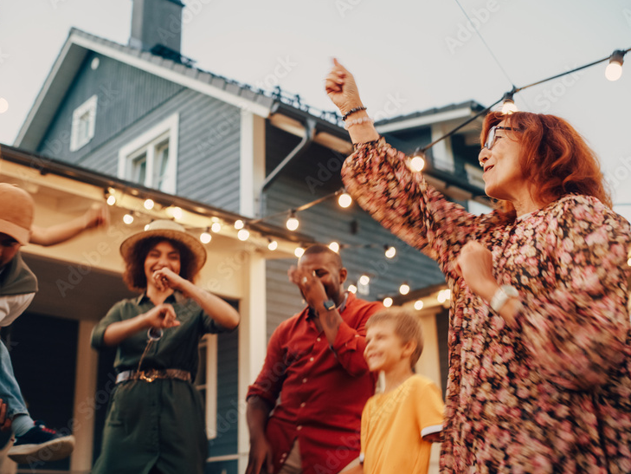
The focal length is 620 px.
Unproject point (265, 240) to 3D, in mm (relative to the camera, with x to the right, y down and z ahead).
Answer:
(-541, 37, 6647)

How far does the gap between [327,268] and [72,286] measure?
4.60 meters

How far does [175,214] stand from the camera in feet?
19.2

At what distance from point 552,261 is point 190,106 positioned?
891 cm

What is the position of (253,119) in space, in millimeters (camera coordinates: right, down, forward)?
(-860, -1622, 8512)

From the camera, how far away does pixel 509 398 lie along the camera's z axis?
4.06 feet

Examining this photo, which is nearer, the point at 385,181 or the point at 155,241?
the point at 385,181

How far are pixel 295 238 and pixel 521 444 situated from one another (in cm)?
551

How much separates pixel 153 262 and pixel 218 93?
6.07 m

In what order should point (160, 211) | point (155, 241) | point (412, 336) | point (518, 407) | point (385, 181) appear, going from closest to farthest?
point (518, 407)
point (385, 181)
point (412, 336)
point (155, 241)
point (160, 211)

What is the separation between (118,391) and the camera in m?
2.75

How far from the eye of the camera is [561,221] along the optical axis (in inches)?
50.2

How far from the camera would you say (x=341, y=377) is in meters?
2.67

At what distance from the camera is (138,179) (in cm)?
1045

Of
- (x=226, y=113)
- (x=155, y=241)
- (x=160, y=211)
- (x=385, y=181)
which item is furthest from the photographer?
(x=226, y=113)

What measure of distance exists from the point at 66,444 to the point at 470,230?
1.69 m

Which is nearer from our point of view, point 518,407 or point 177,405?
point 518,407

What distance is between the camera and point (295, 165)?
901cm

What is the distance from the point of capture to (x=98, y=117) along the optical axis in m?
11.7

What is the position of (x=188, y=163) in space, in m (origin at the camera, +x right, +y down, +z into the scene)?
(-1.94, -1.12, 9.36)

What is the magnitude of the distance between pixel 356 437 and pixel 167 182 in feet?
25.3

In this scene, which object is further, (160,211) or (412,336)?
(160,211)

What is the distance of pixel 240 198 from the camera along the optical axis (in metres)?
8.22
